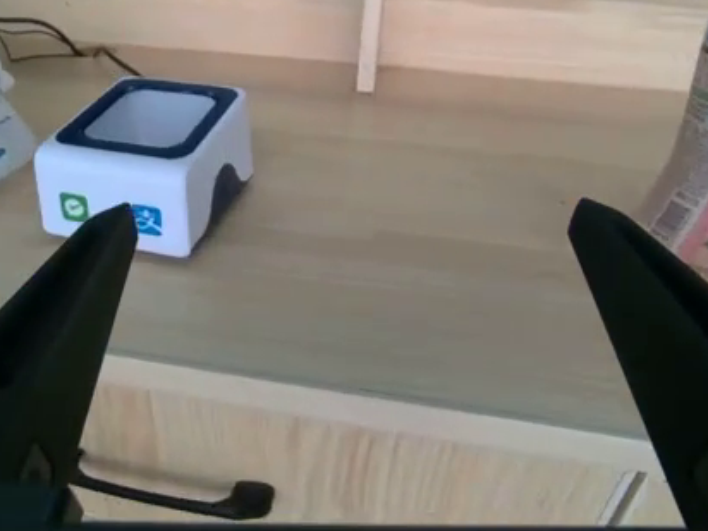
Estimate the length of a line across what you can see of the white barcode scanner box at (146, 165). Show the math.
Real size ≈ 13.7 cm
Edge pixels: (37, 153), (250, 178)
Apparent size = √((250 - 37)² + (178 - 153)²) = 214 px
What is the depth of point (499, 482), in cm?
30.8
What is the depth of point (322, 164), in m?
0.458
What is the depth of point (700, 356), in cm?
8.2
